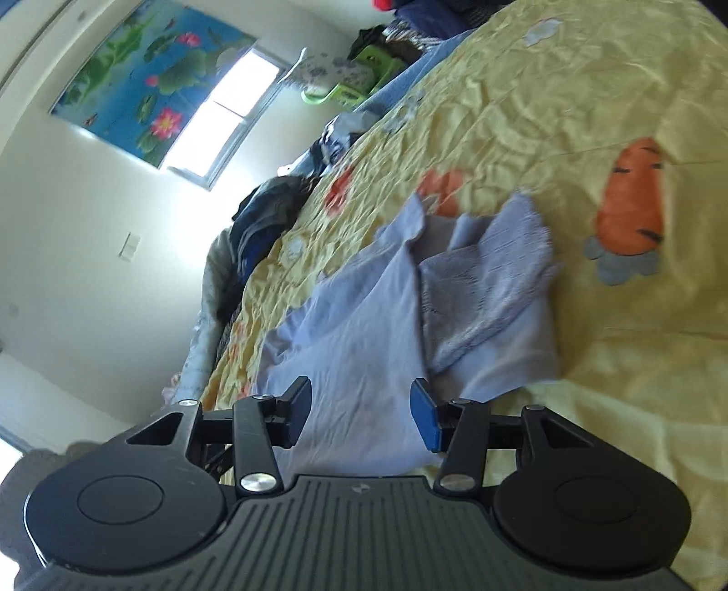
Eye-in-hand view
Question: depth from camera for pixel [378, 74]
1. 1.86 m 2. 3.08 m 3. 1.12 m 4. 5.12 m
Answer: 1

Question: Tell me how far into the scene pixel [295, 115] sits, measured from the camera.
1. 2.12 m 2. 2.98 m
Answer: 1

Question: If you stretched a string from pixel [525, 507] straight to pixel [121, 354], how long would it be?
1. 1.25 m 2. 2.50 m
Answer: 2

